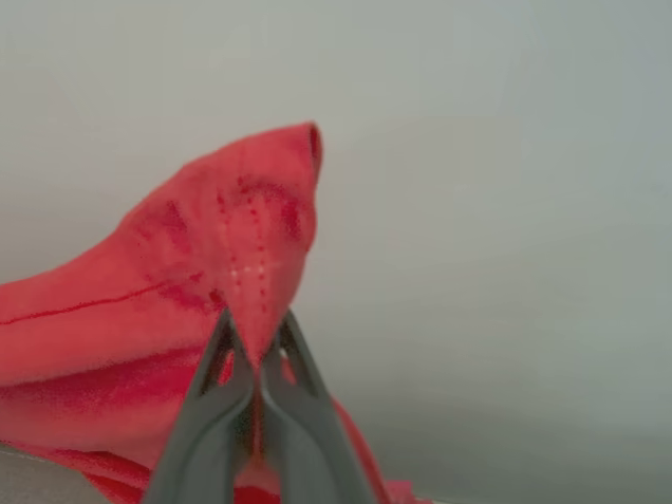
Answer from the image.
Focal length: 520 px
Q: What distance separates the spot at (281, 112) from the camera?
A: 24.8 centimetres, roughly.
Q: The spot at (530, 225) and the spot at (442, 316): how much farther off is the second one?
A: It's 4.5 centimetres farther away.
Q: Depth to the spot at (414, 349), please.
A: About 34.6 centimetres.
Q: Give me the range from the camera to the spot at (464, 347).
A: It's roughly 34.0 centimetres from the lens.
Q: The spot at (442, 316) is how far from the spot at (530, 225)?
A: Straight line: 7.6 centimetres.
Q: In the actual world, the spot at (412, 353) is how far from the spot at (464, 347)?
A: 3.2 centimetres or so.
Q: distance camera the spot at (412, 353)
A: Around 34.7 centimetres.
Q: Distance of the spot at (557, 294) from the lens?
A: Approximately 30.7 centimetres.
